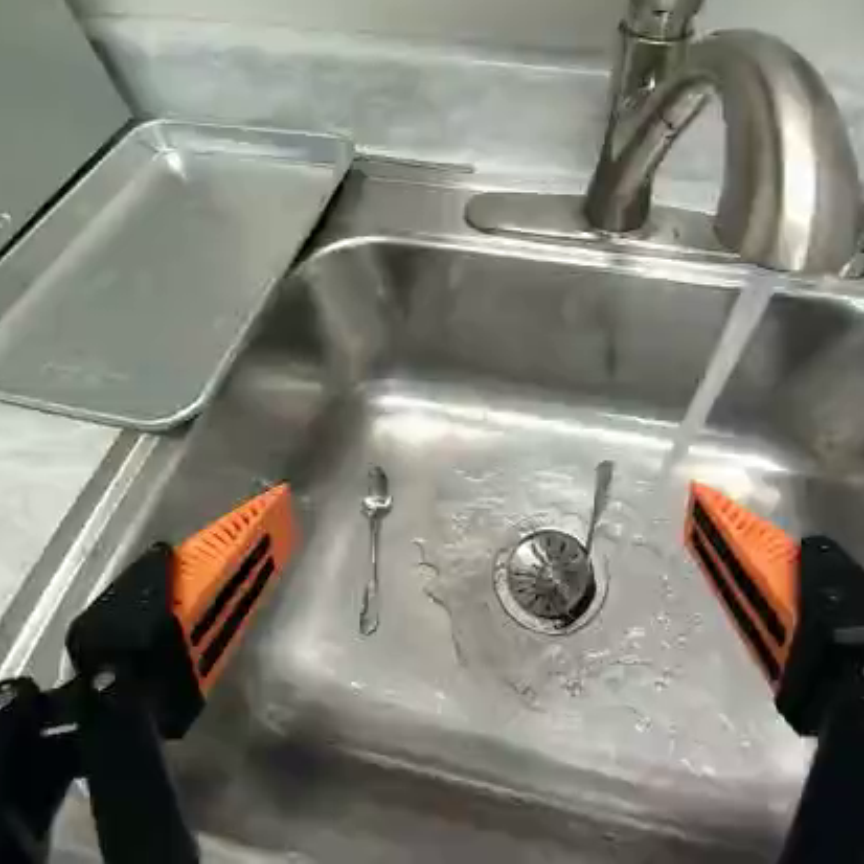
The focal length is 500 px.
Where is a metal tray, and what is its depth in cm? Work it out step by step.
Location: (116, 314)
Edge pixels: (32, 404), (295, 132)
Span in the image = √((295 - 32)² + (404 - 132)²) = 378 px
True span ≈ 32.4 cm
Distance from the camera = focal length · true span / span in the image = 500 · 32.4 / 378 = 42.9 cm
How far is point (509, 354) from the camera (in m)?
0.520
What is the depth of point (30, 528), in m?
0.308
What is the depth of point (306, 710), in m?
0.427
